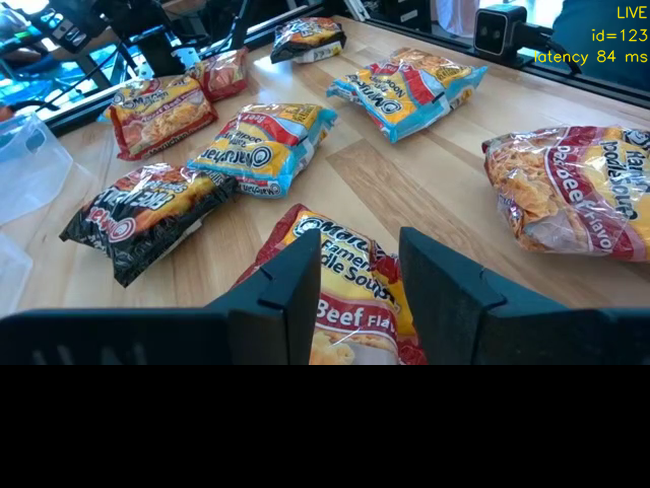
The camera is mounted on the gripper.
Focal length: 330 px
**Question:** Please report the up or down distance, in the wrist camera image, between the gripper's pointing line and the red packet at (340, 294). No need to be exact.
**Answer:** down 62 mm

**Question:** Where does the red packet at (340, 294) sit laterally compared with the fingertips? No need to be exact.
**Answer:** left 3 mm

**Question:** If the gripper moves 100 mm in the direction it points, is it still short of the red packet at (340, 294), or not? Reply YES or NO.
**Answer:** NO

